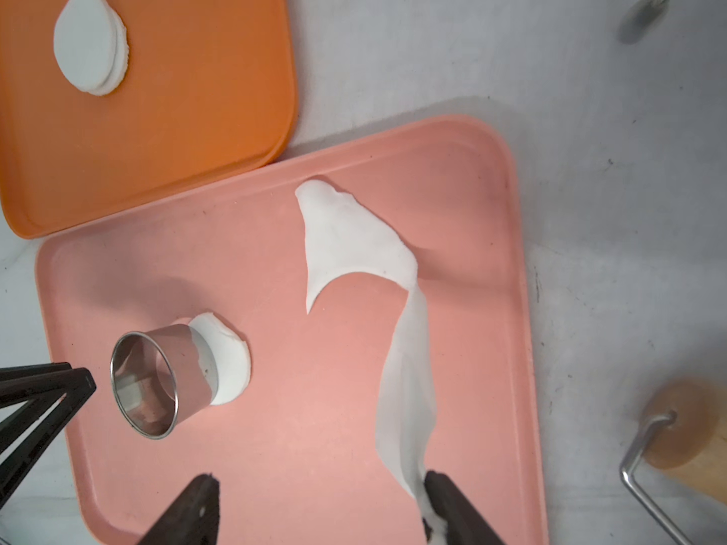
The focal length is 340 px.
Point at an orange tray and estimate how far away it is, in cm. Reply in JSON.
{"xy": [192, 103], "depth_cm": 23.5}
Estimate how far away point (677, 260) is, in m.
0.15
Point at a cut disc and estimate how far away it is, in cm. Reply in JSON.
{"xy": [231, 363], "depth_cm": 24.2}
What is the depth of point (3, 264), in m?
0.35
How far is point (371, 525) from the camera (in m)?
0.22
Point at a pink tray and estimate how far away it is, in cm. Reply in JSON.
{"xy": [294, 417], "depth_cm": 23.0}
